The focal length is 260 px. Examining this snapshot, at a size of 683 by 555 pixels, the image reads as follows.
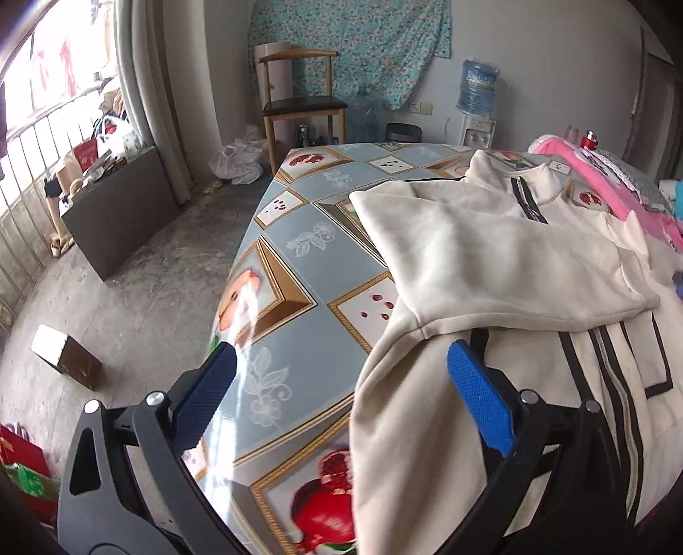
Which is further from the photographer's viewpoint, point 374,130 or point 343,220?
point 374,130

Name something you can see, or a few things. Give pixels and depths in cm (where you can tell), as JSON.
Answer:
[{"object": "cream jacket", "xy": [491, 256], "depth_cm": 20.8}, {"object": "wooden chair", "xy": [299, 98], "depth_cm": 118.3}, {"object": "water dispenser", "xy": [478, 103]}, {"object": "black-edged zip", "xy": [527, 201], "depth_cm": 31.3}, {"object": "table", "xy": [299, 265], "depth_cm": 24.2}]

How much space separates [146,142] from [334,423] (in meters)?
1.380

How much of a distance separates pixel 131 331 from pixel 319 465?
94.0 centimetres

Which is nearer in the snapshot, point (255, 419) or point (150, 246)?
point (255, 419)

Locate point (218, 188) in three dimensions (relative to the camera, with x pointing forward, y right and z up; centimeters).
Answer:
(131.5, -69.9, 47.6)

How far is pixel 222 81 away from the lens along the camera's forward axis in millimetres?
1058

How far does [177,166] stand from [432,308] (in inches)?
56.02

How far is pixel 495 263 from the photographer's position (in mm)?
203

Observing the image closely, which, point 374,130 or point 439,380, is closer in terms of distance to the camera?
point 439,380

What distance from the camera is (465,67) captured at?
1.149 metres

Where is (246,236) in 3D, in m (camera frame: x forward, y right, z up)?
(0.323, -0.125, 0.047)

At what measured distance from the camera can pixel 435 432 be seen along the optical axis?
4.77 inches

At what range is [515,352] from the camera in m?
0.150

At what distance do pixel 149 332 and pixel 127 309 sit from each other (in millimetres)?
192

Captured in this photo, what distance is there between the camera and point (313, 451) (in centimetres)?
13.3

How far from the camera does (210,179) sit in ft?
4.523

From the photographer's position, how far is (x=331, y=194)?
33.1 cm
